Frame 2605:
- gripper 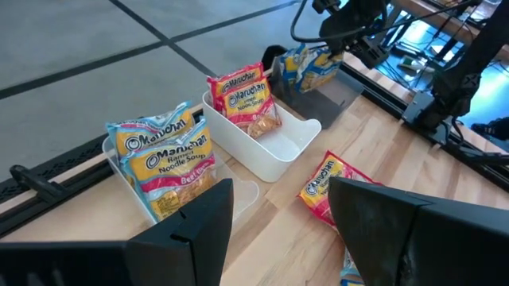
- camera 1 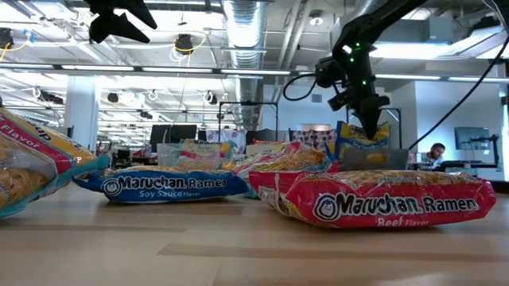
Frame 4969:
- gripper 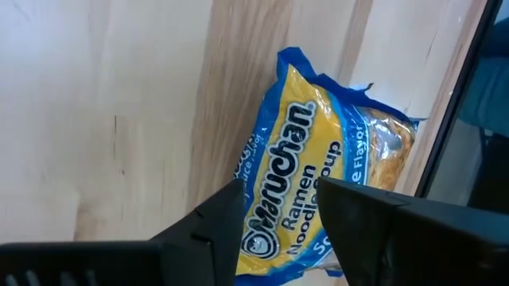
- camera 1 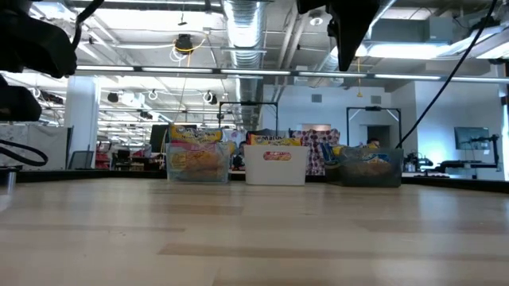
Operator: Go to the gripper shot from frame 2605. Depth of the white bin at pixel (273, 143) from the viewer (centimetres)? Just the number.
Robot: 52.6
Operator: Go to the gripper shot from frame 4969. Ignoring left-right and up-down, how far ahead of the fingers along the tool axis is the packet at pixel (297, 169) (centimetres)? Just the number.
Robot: 2.8
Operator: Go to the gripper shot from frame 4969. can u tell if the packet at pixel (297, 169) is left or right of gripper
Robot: right
